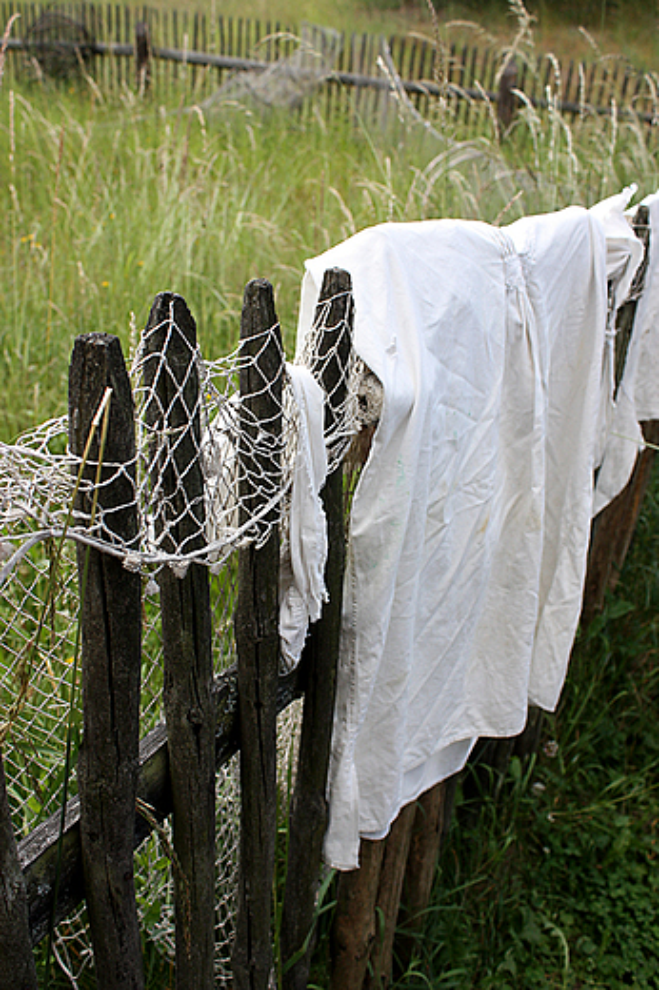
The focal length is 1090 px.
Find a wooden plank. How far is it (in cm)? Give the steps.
Position in the image: (145, 791)
Opposite edges: (27, 897), (301, 661)
Apparent size = √((301 − 27)² + (897 − 661)²) = 362 px
Real size ≈ 29.0 cm
Distance from the camera = focal length × real size / apparent size = 1090 × 29.0 / 362 = 87.3 cm
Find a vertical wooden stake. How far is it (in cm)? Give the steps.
Position in the image: (423, 863)
Opposite edges: (400, 968), (442, 781)
Apparent size = √((442 − 400)² + (968 − 781)²) = 192 px
Real size ≈ 25.0 cm
Distance from the camera = focal length × real size / apparent size = 1090 × 25.0 / 192 = 141.9 cm
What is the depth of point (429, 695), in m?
1.203
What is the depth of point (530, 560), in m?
1.297
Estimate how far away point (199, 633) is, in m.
0.891
